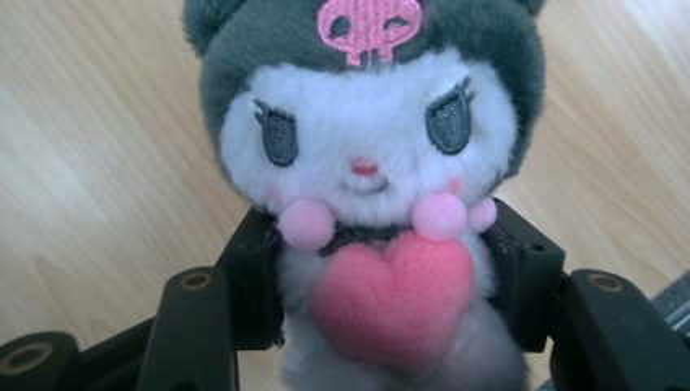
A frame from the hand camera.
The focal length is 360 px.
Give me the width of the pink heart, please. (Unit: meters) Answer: 0.029m.
